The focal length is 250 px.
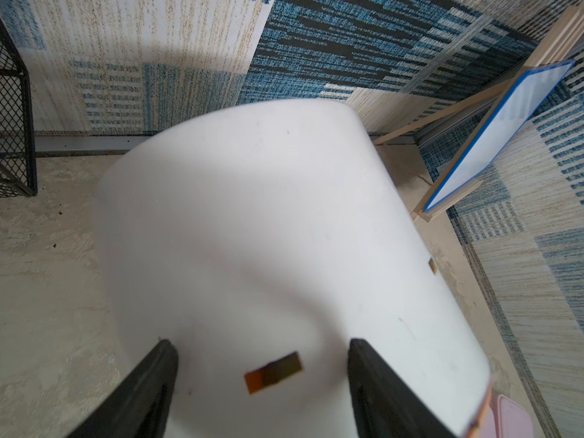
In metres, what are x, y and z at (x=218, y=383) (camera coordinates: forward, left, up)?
(0.088, 0.027, -0.056)

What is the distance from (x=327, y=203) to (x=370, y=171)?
0.128 feet

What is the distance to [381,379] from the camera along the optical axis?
77mm

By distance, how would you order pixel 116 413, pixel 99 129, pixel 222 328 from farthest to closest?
pixel 99 129
pixel 222 328
pixel 116 413

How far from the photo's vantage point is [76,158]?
0.898ft

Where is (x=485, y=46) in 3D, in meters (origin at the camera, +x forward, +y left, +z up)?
(0.451, -0.326, 0.274)

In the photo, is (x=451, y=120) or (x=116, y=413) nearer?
(x=116, y=413)

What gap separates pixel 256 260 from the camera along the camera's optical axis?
95mm

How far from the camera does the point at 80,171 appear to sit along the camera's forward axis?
0.272 meters

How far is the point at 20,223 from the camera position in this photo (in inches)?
9.07

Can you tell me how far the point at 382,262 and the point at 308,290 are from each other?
0.134 feet

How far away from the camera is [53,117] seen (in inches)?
10.33

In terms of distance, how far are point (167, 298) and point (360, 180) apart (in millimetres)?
103

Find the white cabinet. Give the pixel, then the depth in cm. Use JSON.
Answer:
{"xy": [248, 228], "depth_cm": 9.7}

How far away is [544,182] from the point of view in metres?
0.553

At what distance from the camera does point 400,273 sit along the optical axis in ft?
0.398

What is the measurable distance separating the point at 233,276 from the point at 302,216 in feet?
0.121

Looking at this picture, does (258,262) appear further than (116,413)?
Yes
